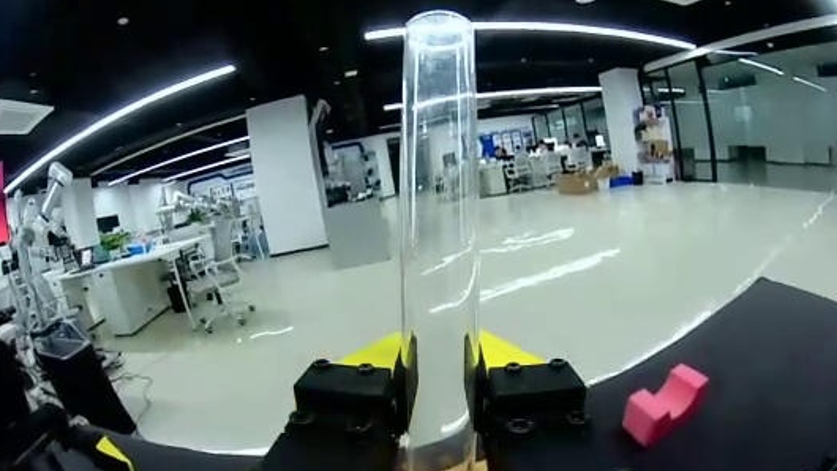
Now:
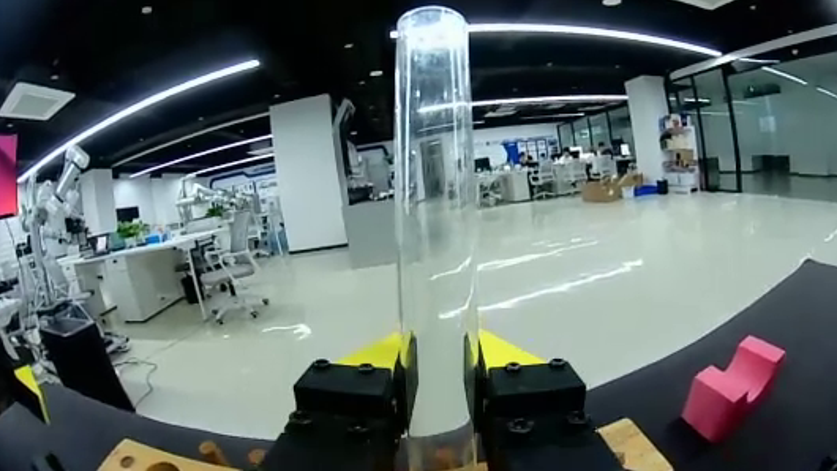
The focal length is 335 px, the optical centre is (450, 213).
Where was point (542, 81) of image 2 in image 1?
[517, 75]
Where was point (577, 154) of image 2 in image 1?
[552, 146]
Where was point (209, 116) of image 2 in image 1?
[186, 121]
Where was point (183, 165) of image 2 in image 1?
[161, 170]
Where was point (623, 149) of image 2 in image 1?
[597, 140]
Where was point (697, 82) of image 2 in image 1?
[671, 74]
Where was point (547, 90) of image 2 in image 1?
[521, 84]
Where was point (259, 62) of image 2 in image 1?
[235, 67]
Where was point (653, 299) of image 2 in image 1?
[628, 292]
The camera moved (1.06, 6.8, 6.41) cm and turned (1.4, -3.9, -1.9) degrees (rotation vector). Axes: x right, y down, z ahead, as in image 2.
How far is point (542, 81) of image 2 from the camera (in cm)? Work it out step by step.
Same point in image 1: (517, 75)
Lens distortion: too large to triangulate
Depth by eye ≈ 526.7 cm
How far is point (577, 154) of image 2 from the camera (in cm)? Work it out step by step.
Same point in image 1: (552, 146)
Lens distortion: too large to triangulate
Depth by eye ≈ 560.7 cm
